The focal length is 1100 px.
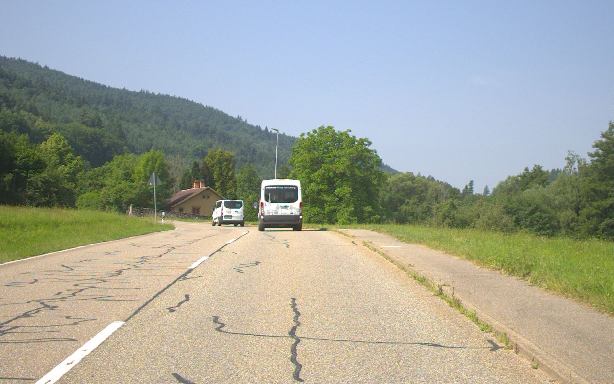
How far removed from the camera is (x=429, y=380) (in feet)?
27.6

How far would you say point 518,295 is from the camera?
45.9 feet

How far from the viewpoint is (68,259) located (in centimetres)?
2274

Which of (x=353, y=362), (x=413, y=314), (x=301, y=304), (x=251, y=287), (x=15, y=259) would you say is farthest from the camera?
(x=15, y=259)

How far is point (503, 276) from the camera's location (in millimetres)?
16970

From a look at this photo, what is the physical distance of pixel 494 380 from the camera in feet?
27.6

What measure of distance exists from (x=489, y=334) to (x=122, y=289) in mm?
6335

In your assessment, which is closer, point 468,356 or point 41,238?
point 468,356

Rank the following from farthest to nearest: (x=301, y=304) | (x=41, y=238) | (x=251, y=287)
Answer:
1. (x=41, y=238)
2. (x=251, y=287)
3. (x=301, y=304)

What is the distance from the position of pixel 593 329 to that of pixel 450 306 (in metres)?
2.69

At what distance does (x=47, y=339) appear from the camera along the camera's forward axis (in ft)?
33.8

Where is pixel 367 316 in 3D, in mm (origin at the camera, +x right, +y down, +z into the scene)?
(709, 1440, 12345)

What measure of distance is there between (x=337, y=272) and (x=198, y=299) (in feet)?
16.7

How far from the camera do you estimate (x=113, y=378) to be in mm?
8320

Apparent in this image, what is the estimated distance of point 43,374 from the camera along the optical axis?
836cm

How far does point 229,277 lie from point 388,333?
707cm

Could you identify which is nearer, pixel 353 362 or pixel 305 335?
pixel 353 362

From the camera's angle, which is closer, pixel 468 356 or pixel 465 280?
pixel 468 356

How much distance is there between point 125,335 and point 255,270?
8700mm

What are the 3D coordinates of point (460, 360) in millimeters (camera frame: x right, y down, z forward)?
(1321, 1457, 9339)

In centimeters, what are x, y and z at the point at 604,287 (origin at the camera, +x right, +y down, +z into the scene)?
(358, 118, 1310)

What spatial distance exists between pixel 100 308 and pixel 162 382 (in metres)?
5.05

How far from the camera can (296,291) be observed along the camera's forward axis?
15.2m
